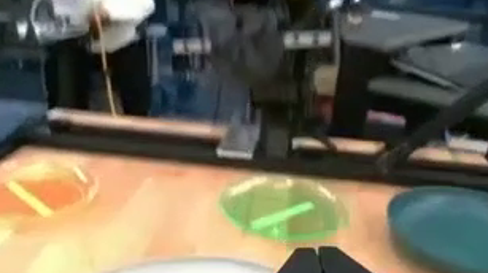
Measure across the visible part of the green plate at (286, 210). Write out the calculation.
Physical span ~ 15.3 cm
Edge pixels: (219, 203), (346, 214)
Apparent span = sqrt((346 - 219)**2 + (214 - 203)**2) = 127 px
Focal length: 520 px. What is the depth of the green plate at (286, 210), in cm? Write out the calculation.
Distance = focal length * physical span / apparent span = 520 * 15.3 / 127 = 62.6 cm
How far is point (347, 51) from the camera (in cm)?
102.3
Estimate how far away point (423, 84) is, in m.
0.998
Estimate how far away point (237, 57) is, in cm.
53.3
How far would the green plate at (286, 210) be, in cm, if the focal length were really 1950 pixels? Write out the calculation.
Distance = focal length * physical span / apparent span = 1950 * 15.3 / 127 = 234.9 cm
